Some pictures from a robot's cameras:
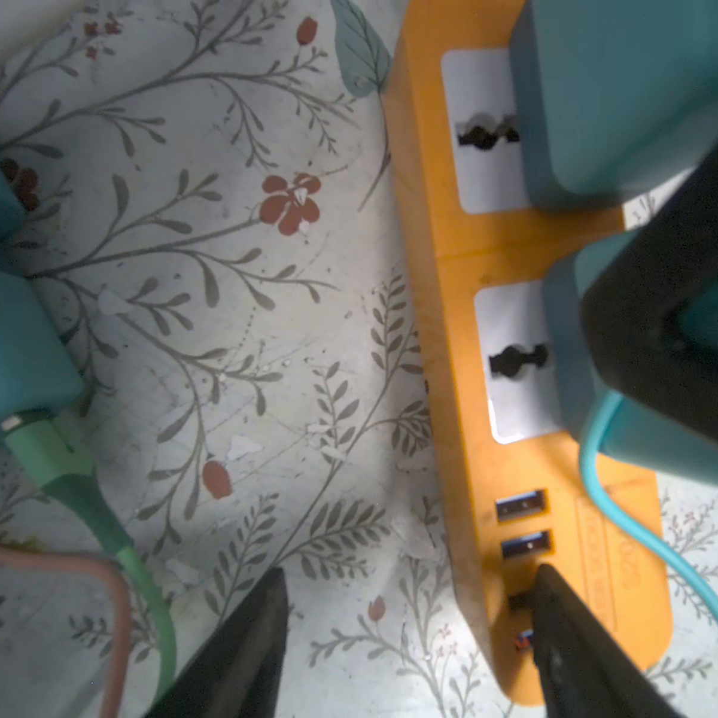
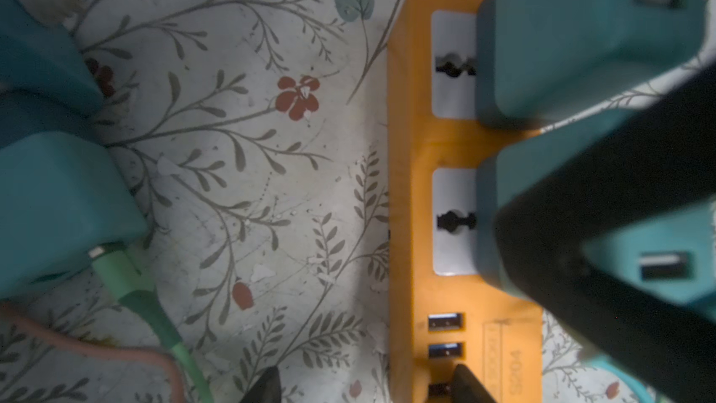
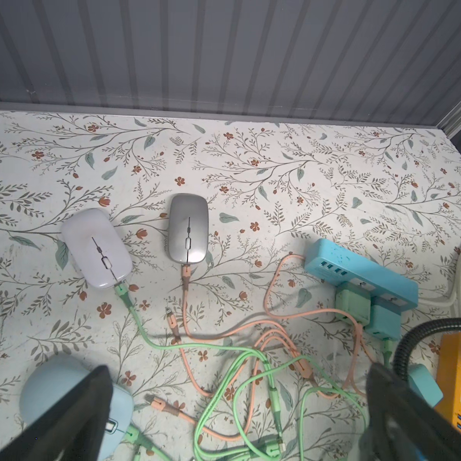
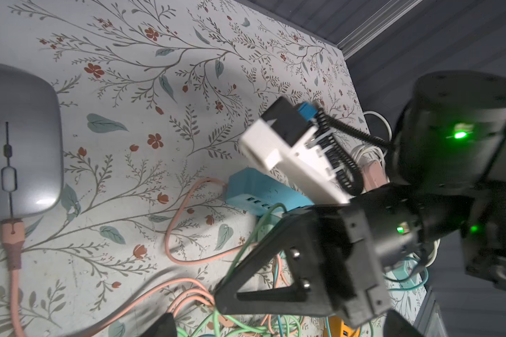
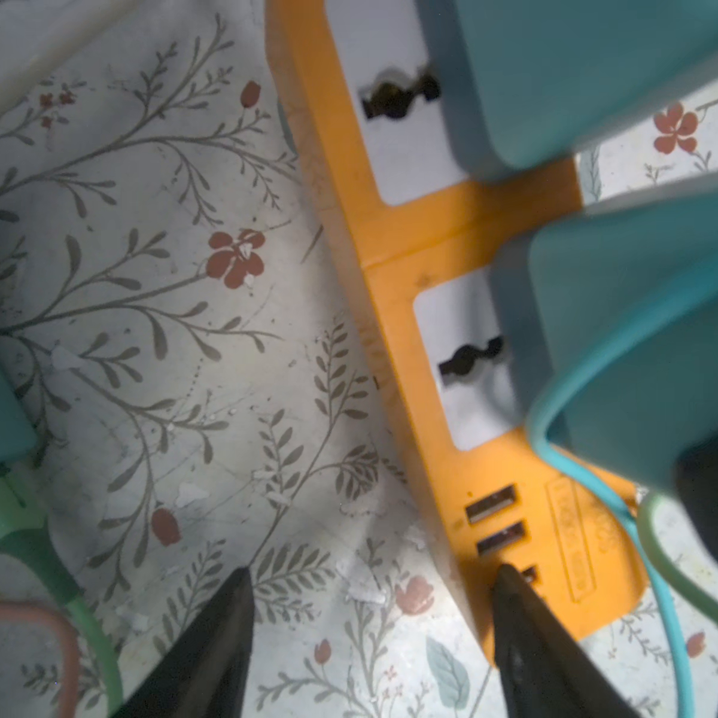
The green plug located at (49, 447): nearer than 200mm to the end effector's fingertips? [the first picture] Yep
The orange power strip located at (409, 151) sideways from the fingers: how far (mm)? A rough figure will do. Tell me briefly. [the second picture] 15mm right.
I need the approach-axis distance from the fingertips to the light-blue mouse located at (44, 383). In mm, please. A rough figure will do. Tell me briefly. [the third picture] About 97mm.
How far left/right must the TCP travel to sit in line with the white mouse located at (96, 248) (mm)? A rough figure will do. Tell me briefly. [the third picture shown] It's 174mm left.
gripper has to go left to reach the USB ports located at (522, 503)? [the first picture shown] Nope
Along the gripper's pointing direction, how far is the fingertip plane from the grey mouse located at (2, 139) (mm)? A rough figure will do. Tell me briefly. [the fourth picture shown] Estimated 96mm.
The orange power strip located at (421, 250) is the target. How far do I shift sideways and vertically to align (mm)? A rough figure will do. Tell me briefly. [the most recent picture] Roughly 10mm right and 70mm up.
